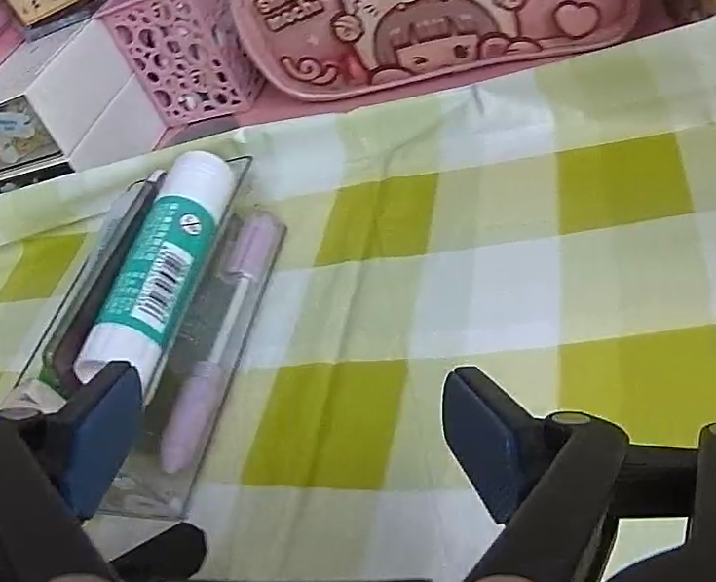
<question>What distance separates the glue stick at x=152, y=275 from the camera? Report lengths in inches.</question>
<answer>Roughly 10.2 in.</answer>
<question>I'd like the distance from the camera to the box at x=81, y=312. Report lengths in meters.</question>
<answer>The box at x=81, y=312 sits about 0.253 m away.</answer>
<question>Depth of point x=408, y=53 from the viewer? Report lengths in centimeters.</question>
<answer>Depth: 37.8 cm.</answer>
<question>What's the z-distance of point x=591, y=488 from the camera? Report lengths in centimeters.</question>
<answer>Roughly 8.0 cm.</answer>
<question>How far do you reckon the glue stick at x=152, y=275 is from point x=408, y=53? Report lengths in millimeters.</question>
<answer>I'd say 199 mm.</answer>
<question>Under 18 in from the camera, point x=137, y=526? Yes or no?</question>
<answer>Yes</answer>
